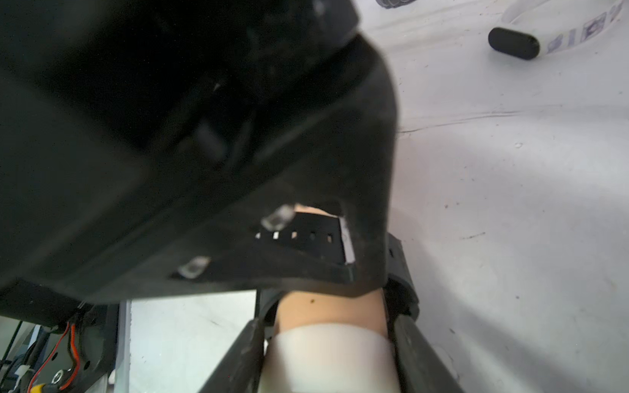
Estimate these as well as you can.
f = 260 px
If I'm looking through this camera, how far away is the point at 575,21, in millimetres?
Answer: 187
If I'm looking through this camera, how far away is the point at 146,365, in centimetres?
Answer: 19.7
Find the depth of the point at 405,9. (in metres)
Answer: 0.335
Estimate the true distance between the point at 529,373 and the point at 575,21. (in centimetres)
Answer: 24.6
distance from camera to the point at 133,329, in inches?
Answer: 8.9
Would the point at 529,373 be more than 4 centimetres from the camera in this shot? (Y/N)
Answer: Y
